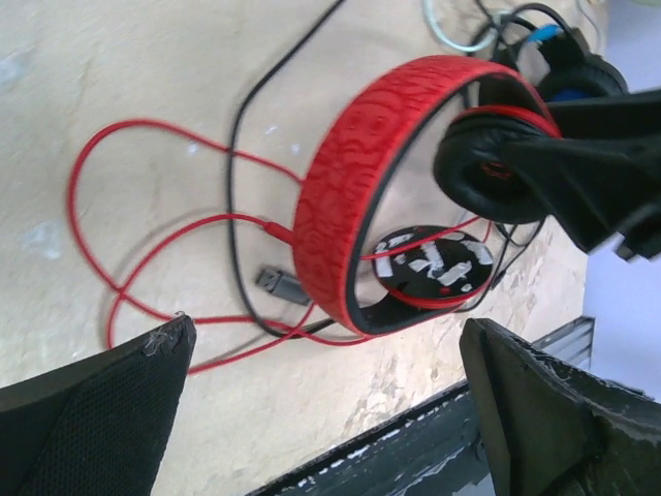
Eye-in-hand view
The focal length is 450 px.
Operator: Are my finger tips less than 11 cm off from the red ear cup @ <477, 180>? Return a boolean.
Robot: false
